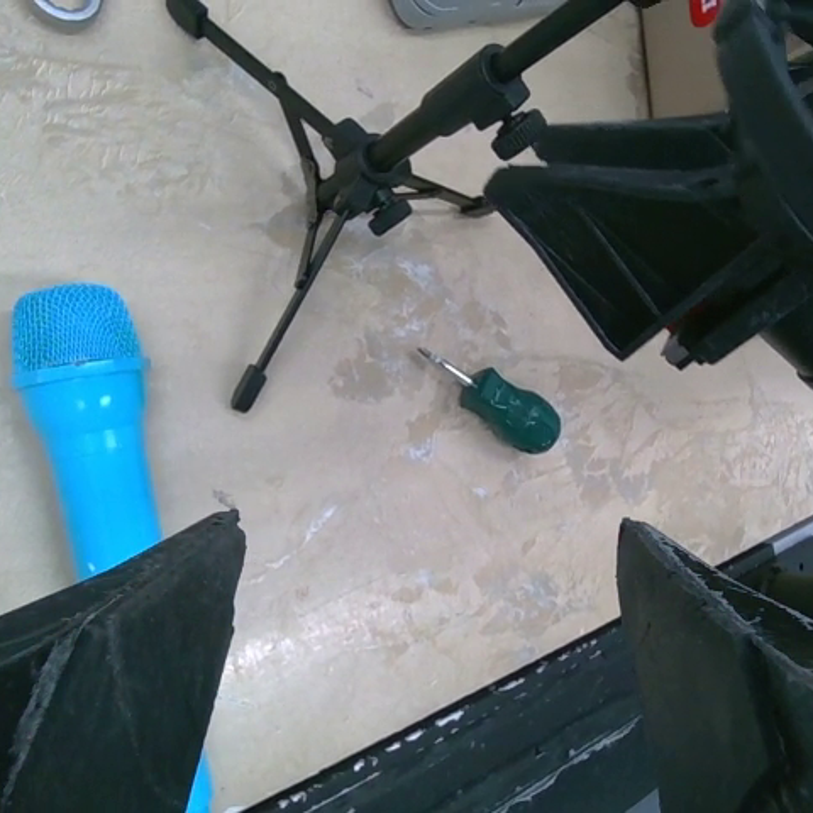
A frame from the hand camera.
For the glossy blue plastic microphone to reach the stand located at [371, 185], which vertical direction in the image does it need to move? up
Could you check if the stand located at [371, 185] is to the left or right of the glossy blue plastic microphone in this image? right
